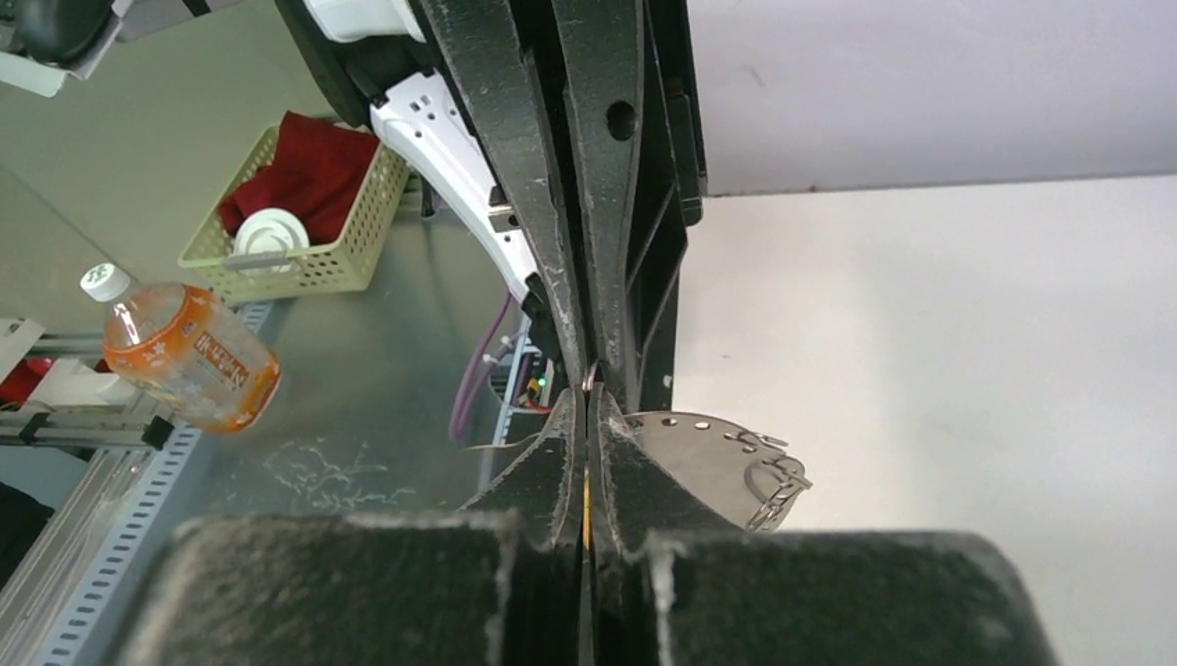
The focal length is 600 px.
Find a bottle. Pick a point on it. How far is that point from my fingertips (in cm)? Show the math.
Where the fingertips would meet: at (586, 401), depth ~ 14.9 cm
Bottle: at (182, 347), depth ~ 53.6 cm
Forward = object depth - fingertip depth = 53.6 - 14.9 = 38.7 cm
Right of the fingertips ~ -36.9 cm
Down from the fingertips ~ -0.4 cm
Total distance = sqrt(forward**2 + right**2 + down**2) = sqrt(38.7**2 + (-36.9)**2 + (-0.4)**2) = 53.5 cm
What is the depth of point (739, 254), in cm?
65.9
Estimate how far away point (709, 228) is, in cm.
69.2
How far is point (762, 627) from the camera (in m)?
0.030
